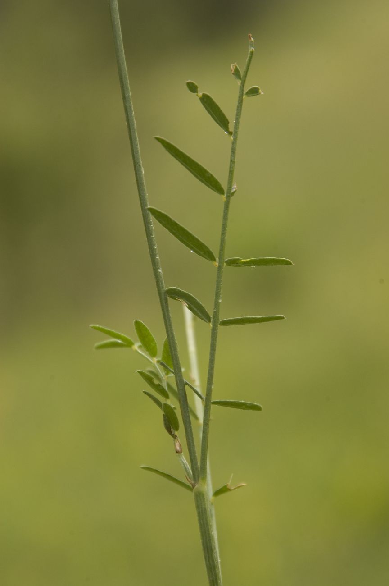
| measured depth of the narrow green leaflet @ (192,166) | 13 cm |
| measured depth of the thin stalk @ (221,267) | 13 cm |
| the thin stalk @ (221,267) overall length | 7 cm |
